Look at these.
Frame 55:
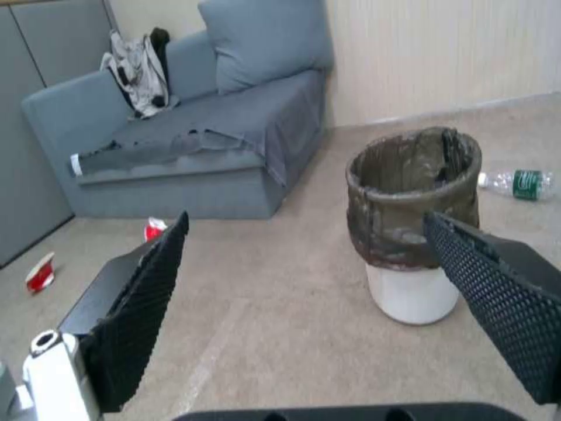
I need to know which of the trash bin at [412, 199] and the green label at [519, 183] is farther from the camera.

The green label.

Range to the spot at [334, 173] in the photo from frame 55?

Approx. 1.286 m.

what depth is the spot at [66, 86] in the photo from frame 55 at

Approx. 1.646 m.

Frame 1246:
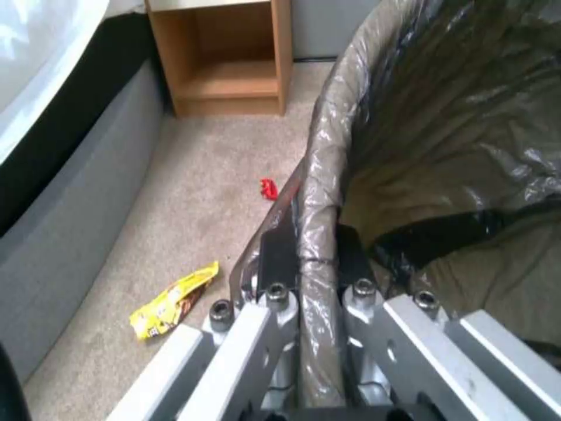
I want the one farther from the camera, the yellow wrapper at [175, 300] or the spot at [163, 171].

The spot at [163, 171].

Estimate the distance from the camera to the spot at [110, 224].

Approx. 0.691 m.

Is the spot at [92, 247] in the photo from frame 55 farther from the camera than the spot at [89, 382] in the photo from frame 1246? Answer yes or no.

Yes.

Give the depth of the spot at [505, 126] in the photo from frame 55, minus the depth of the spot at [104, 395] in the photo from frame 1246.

0.662 m.

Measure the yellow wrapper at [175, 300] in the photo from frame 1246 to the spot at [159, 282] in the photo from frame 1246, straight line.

Approx. 0.071 m.

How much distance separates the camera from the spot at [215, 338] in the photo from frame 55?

Approx. 0.731 m.

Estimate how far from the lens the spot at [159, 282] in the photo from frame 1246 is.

Approx. 0.640 m.

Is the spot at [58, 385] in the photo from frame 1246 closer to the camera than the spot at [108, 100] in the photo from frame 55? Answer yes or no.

Yes.

